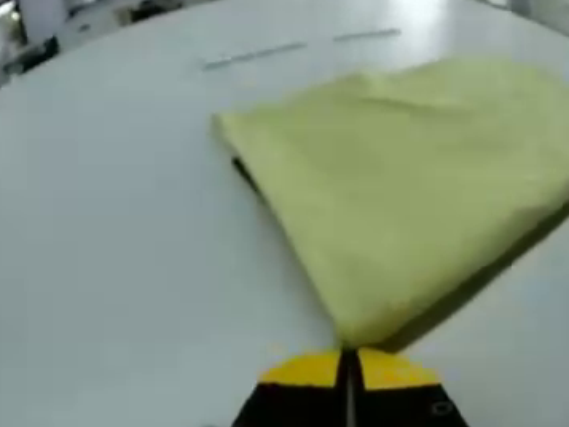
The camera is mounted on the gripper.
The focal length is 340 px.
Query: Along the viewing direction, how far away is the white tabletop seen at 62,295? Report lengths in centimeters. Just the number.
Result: 16.3
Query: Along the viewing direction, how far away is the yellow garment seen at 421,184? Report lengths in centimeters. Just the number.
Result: 17.3
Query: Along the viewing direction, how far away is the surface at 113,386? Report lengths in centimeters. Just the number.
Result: 12.4
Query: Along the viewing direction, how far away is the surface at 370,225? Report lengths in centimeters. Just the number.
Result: 15.6
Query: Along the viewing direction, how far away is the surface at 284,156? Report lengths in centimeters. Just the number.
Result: 20.5
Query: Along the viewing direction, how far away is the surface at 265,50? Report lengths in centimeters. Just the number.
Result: 39.5
